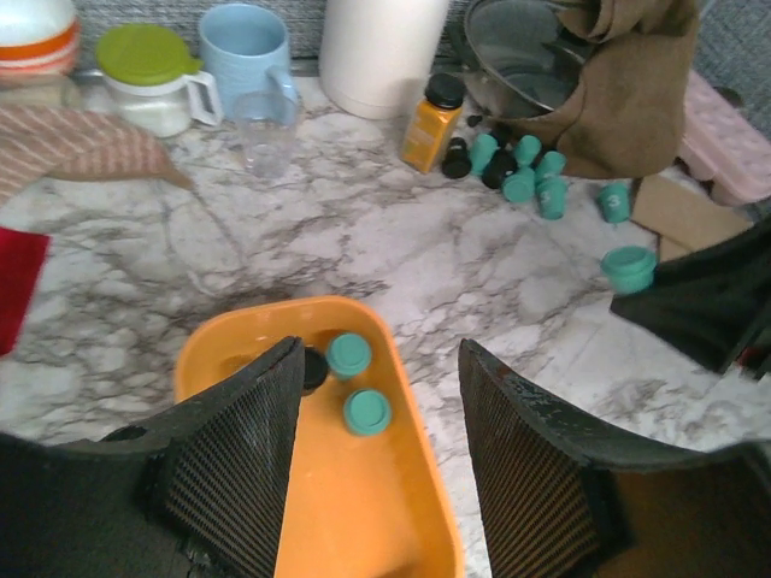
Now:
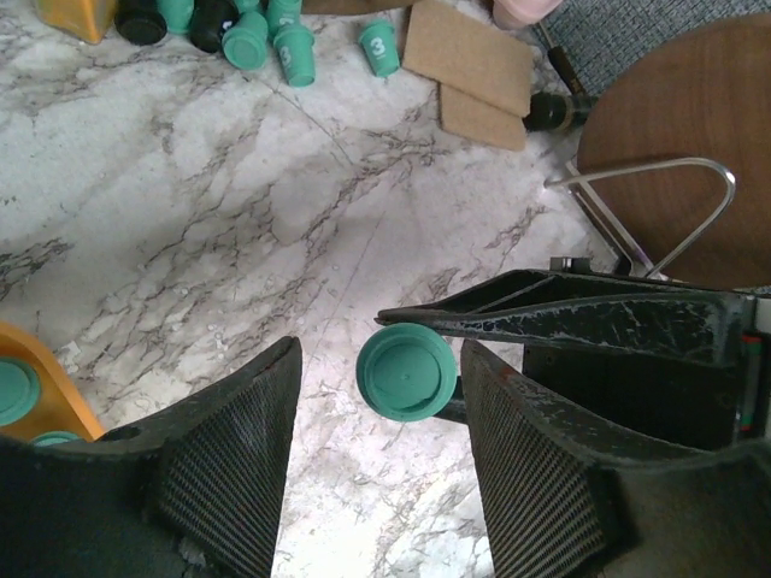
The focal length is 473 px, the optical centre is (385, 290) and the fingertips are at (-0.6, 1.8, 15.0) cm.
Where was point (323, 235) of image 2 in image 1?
[554, 325]
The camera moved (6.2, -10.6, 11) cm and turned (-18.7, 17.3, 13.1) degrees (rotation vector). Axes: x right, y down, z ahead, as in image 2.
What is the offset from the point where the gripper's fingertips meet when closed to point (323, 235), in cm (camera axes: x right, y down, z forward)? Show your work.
Same point in image 1: (554, 325)
Lens distortion: small
Corrected for the turn = (554, 325) rotated by (18.7, -17.3, -13.1) degrees = (394, 148)
Disparity in y = 148 - 235 = -87 px
Pixels from centre = 148 - 290 = -142 px
Depth = (focal length * move down - pixels from centre * move ahead) / disparity = (473 * (-10.6) - (-142) * 11) / (-87) = (-5013.8 - (-1562)) / (-87) = -3451.8 / (-87) = 39.7 cm
Right of the camera = (x - centre x) * depth / focal length = (323 - 385) * 39.7 / 473 = -5.2 cm
Down from the camera = (y - centre y) * depth / focal length = (235 - 290) * 39.7 / 473 = -4.6 cm
Offset = (right, down, depth) - fingertips = (-5.2, -4.6, 39.7) - (-0.6, 1.8, 15.0) = (-4.6, -6.4, 24.7) cm
If I closed now, would that point be between the fingertips? no
